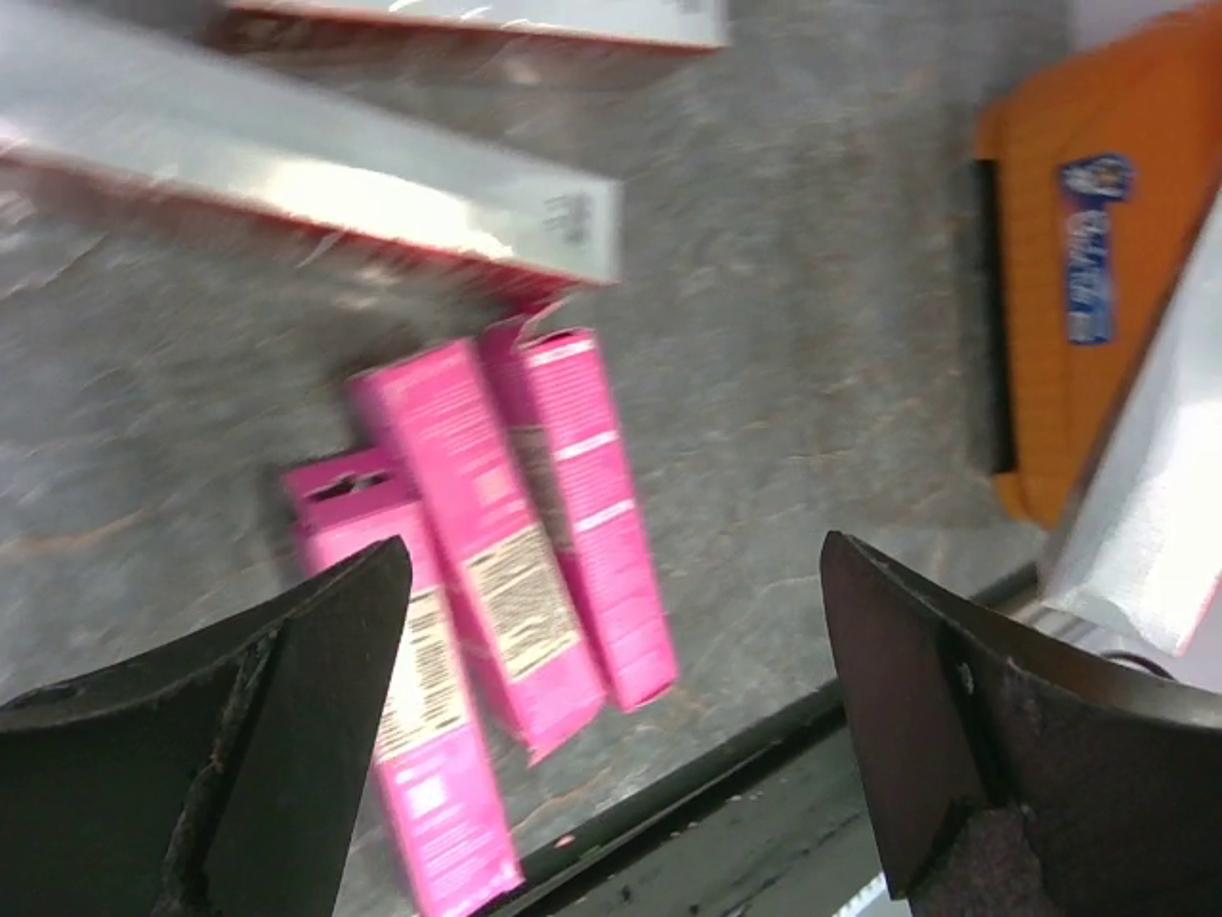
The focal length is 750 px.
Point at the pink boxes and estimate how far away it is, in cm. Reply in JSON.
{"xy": [474, 554], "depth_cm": 27.6}
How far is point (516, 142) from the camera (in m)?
0.318
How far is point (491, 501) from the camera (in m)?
0.280
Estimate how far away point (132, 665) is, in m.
0.085
